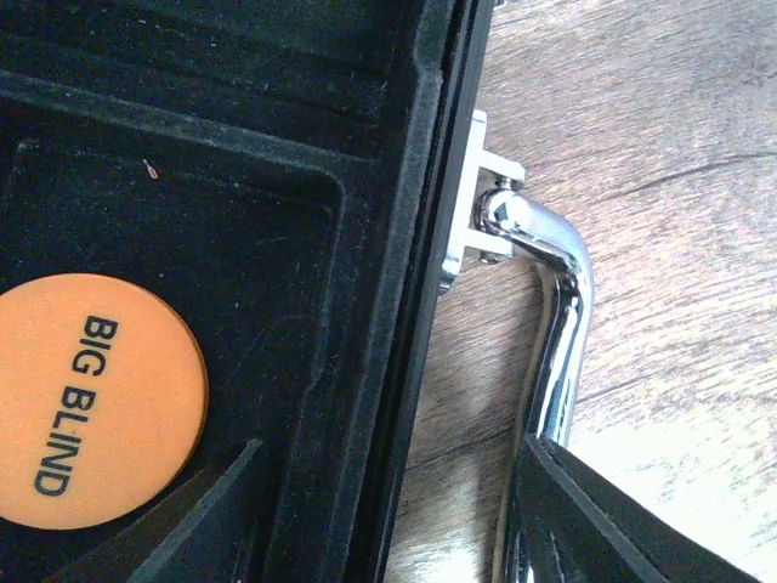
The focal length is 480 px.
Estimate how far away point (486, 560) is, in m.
0.106
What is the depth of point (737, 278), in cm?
12.0
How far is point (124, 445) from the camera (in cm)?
9.0
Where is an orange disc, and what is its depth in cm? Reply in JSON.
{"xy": [103, 379], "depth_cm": 9.1}
